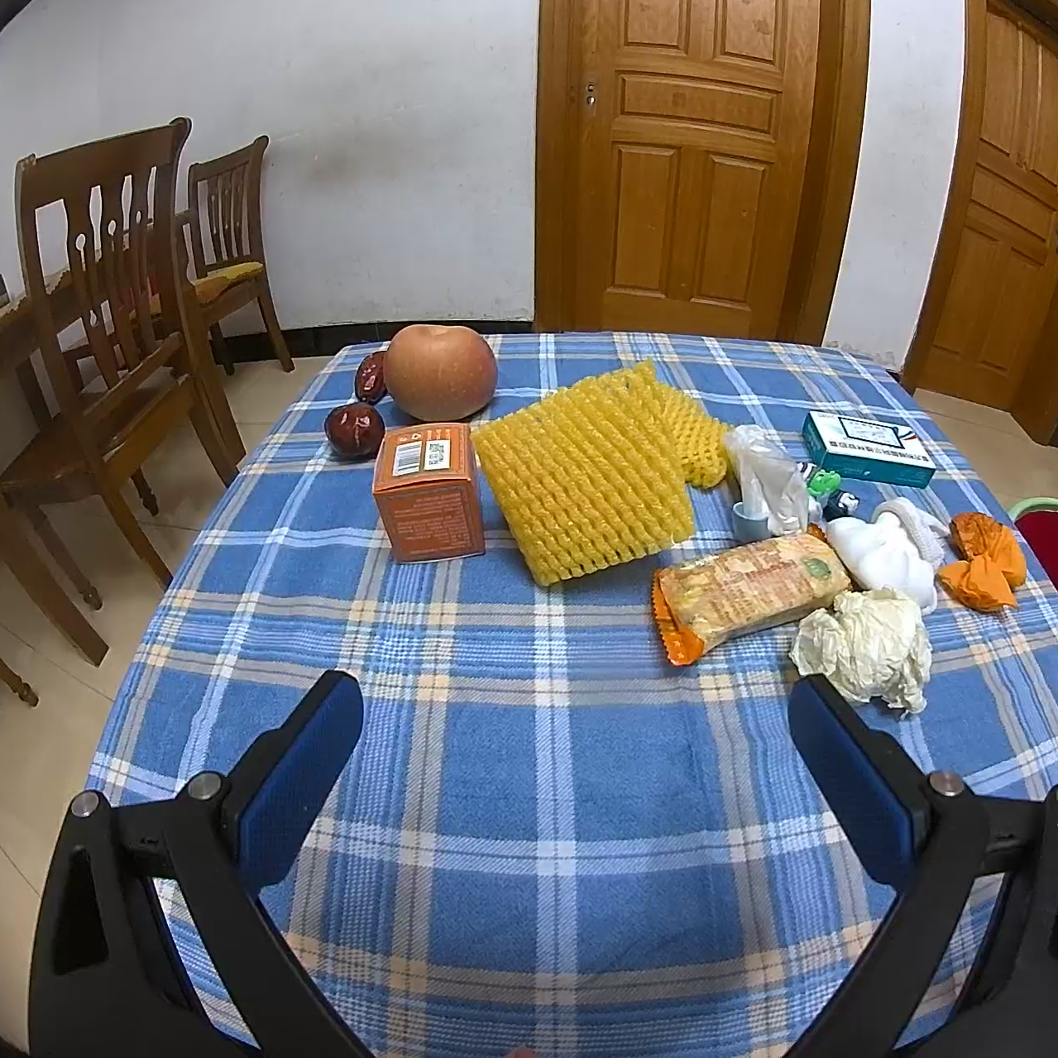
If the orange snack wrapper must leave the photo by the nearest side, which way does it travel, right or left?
right

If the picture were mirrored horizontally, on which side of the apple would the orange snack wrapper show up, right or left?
left

